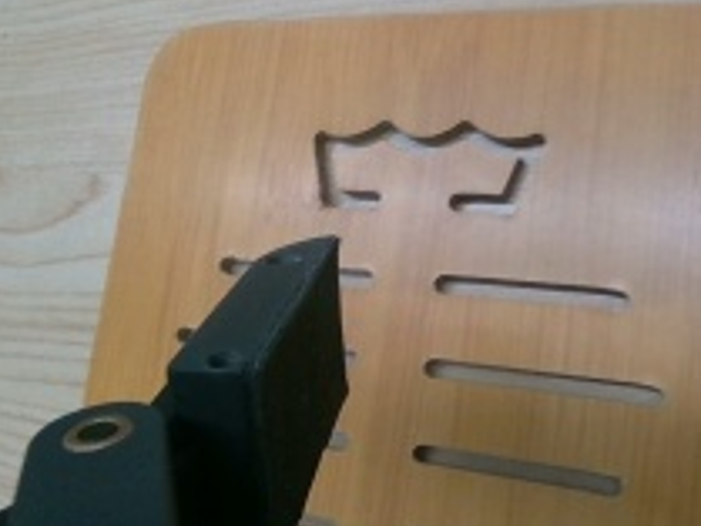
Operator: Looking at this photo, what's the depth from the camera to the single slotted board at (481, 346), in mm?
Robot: 129 millimeters
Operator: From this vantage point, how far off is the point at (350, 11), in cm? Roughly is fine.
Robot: 15 centimeters
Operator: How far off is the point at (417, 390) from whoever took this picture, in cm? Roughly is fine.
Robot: 13 centimeters
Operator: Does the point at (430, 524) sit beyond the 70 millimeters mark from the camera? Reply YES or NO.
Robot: YES
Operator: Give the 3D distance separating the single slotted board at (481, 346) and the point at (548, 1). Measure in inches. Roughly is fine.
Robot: 3 inches
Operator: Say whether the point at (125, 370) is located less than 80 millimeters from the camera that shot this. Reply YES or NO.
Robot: NO
